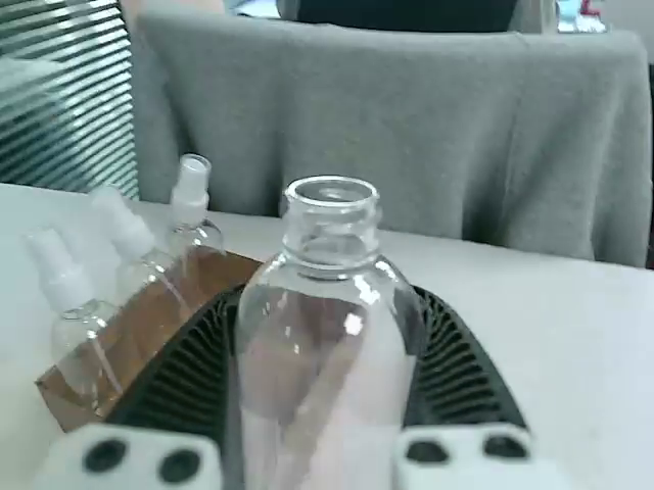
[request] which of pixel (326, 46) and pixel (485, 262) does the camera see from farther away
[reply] pixel (485, 262)
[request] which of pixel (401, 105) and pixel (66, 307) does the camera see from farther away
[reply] pixel (401, 105)
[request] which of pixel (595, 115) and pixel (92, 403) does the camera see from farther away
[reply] pixel (595, 115)
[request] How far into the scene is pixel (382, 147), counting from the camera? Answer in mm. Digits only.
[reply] 479
